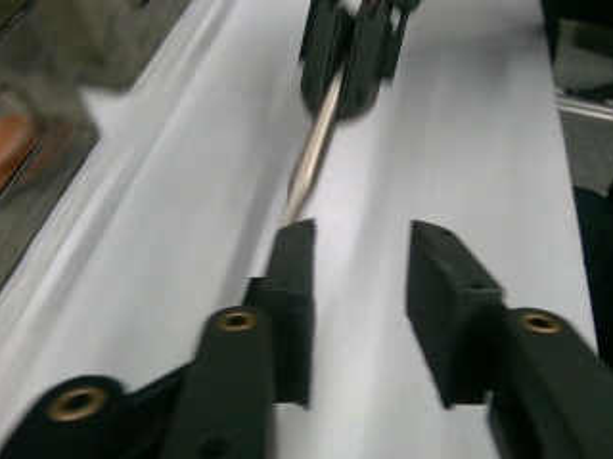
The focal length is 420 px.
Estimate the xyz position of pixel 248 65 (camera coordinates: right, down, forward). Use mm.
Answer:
(-38, -107, 272)

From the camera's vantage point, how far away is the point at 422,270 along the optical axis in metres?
0.090

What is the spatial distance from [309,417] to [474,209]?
135mm

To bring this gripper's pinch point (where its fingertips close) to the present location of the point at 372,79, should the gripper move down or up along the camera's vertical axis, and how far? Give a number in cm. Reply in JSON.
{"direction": "up", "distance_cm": 6.0}

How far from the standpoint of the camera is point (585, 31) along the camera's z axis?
1.197 meters

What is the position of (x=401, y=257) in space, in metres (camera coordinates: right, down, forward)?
(0.047, 0.014, 0.204)

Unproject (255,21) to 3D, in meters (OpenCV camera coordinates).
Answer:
(-0.036, -0.147, 0.295)

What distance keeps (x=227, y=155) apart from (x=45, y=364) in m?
0.130

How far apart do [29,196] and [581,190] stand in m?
0.371

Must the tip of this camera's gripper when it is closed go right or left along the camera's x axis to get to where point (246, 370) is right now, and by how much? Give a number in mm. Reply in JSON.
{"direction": "left", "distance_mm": 24}

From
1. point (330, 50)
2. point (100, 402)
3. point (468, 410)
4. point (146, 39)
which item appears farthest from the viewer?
point (146, 39)

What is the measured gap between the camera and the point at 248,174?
0.227 metres

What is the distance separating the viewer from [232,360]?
0.203 ft

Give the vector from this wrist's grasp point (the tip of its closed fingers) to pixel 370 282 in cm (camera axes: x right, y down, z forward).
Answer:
(1.6, 1.8, 8.4)

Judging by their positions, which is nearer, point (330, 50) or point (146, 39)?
point (330, 50)

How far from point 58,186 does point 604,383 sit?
0.758 ft

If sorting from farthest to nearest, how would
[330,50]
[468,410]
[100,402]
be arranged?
[468,410], [330,50], [100,402]

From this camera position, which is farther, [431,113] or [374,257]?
[431,113]

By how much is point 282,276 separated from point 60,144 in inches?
7.04

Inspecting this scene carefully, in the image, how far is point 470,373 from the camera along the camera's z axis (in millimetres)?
77

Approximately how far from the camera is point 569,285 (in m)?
0.198

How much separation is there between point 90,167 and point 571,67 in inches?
53.26

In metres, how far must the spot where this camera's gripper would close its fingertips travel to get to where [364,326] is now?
0.082

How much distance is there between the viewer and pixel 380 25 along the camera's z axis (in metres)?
0.137

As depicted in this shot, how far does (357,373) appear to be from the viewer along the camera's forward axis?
6.91 inches

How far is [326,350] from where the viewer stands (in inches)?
7.10
